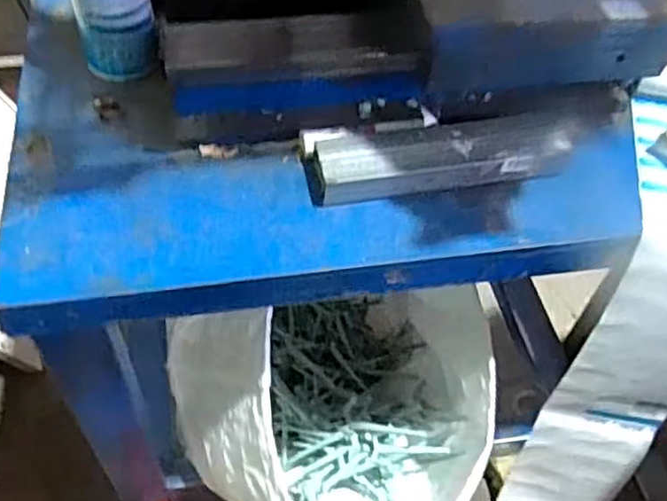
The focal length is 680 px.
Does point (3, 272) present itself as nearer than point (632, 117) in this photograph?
Yes

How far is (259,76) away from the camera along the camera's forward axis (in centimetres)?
55.9

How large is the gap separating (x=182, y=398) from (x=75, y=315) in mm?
316

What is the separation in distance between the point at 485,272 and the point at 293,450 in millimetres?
404

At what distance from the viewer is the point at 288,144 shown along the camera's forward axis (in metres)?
0.568

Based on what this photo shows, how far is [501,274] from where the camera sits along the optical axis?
1.725 ft

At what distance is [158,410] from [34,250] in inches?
15.83

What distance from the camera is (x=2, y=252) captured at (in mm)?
485

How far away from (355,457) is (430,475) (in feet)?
0.301

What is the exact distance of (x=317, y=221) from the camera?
519mm

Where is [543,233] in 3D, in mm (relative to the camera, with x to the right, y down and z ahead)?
(161, -14, 530)

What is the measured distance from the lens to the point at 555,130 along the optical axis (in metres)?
0.557

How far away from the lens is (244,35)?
0.545 metres

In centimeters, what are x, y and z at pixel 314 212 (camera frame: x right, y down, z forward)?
(-1.5, -3.0, 52.4)

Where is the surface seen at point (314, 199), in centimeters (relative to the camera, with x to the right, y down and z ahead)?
(-1.5, -4.1, 53.1)

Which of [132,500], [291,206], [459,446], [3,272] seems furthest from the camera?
[132,500]

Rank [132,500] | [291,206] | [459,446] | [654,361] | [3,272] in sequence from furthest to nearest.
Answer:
1. [132,500]
2. [459,446]
3. [654,361]
4. [291,206]
5. [3,272]

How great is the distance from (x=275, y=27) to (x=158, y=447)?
0.529 m

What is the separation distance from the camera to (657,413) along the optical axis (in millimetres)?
636

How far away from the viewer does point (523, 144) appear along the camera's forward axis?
546mm

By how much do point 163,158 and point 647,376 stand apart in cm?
45.0

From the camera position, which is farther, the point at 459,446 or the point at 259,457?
the point at 459,446

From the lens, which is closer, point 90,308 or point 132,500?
point 90,308
